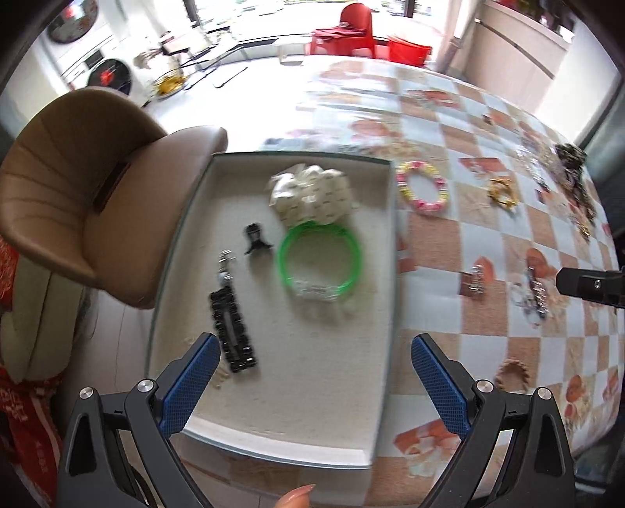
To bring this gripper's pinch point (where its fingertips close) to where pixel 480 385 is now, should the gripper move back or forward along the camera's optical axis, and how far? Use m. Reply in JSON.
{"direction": "back", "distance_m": 0.067}

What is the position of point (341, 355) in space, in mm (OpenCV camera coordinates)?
(23, 77, 199)

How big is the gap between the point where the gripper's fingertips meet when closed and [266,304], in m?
0.10

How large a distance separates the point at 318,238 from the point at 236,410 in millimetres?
183

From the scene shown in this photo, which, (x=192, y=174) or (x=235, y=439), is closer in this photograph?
(x=235, y=439)

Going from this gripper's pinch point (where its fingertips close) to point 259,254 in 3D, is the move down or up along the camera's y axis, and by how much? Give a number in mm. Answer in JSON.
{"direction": "up", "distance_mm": 47}

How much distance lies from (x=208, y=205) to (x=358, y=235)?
0.17 meters

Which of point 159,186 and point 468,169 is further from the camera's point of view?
point 159,186

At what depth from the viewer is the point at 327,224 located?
9.00 inches

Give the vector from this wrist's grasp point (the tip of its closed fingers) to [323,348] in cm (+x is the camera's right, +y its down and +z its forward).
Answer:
(0.8, 3.6, 7.1)

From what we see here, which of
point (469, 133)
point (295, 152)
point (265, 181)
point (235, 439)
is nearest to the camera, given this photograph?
point (235, 439)

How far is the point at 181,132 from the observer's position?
51.1 centimetres

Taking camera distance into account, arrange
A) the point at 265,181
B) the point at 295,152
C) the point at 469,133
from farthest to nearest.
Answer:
1. the point at 469,133
2. the point at 265,181
3. the point at 295,152

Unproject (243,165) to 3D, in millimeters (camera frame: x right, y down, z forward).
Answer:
(-84, -119, 258)

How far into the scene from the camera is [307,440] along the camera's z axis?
175mm

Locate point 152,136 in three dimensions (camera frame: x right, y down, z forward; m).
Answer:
(-0.472, -0.380, 0.507)

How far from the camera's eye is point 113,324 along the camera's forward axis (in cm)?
80.0

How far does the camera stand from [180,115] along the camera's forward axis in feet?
4.16

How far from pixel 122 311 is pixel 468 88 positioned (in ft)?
4.69

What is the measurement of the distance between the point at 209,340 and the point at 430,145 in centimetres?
34.7

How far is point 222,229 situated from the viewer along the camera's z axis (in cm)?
24.7

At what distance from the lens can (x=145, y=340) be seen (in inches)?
30.50

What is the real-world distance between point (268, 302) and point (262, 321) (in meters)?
0.02

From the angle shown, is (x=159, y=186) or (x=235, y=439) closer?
(x=235, y=439)

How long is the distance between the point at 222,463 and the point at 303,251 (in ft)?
0.77

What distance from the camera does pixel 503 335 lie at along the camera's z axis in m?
0.19

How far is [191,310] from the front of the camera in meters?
0.22
